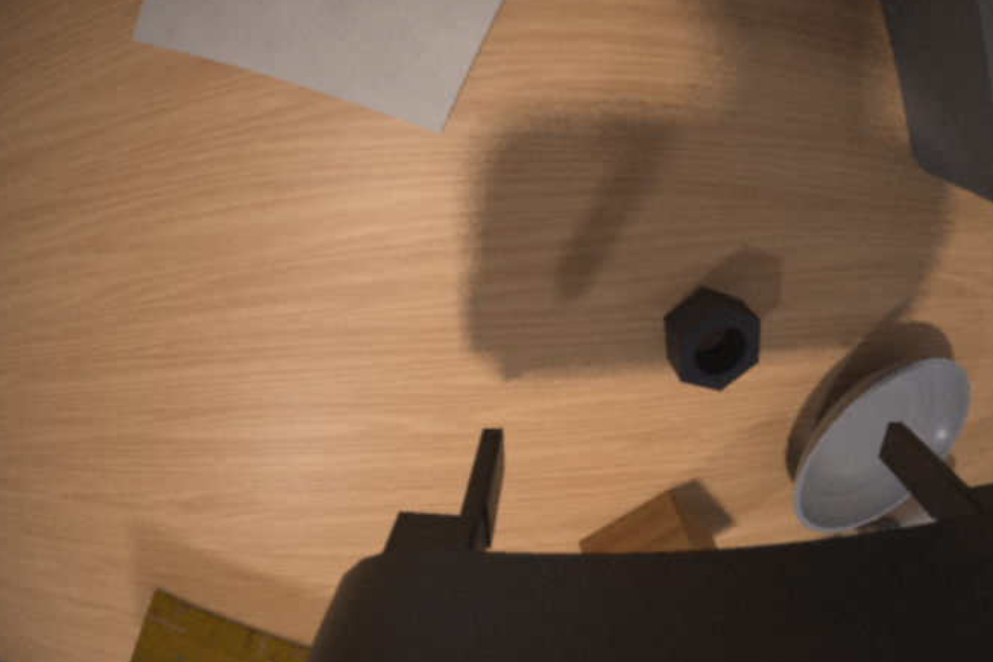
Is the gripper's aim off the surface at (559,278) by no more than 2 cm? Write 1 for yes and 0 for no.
0
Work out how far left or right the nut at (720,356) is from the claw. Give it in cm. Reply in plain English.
Probably 0.9 cm right.
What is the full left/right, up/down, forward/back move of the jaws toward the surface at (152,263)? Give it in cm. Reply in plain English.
To get to the surface at (152,263): 15.9 cm left, 5.1 cm up and 0.6 cm forward.
